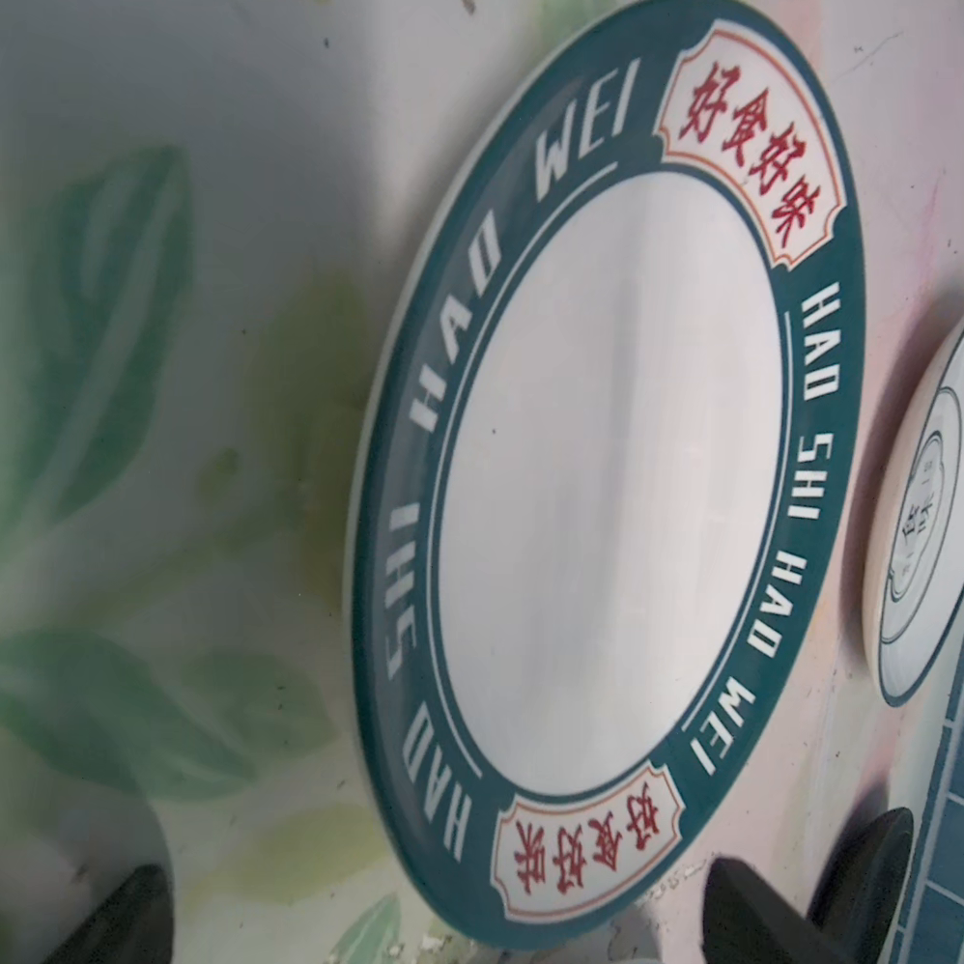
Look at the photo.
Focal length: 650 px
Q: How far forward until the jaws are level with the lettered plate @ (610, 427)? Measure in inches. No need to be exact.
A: 3 in
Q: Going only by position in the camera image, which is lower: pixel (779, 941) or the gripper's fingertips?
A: Pixel (779, 941)
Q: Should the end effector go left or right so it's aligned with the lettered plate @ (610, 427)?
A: Right
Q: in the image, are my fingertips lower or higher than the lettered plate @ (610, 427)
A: Lower
